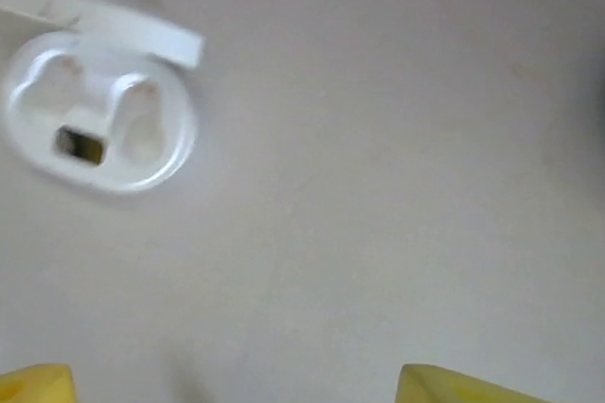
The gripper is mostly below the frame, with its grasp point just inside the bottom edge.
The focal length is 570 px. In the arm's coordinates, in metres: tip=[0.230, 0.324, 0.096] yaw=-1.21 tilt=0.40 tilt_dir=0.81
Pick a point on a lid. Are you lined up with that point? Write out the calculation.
Lid: at (59, 3)
Spot straight below the gripper: (283, 271)
Offset right in the image ≈ -0.045 m
Offset up in the image ≈ 0.071 m
Image right, in the arm's axes = (cos(yaw), sin(yaw)) = (cos(-1.21), sin(-1.21)) = (0.353, -0.936)
Image up, in the arm's axes = (-sin(yaw), cos(yaw)) = (0.936, 0.353)
Move = offset right × image right + offset up × image up = -0.045 × (0.353, -0.936) + 0.071 × (0.936, 0.353) = (0.051, 0.067) m
New position = tip + move = (0.230, 0.324) + (0.051, 0.067) = (0.281, 0.391) m
Distance to move = √(0.051² + 0.067²) = 0.084 m
Lined up (within 0.02 m)? 0.084 ≥ 0.02, so no
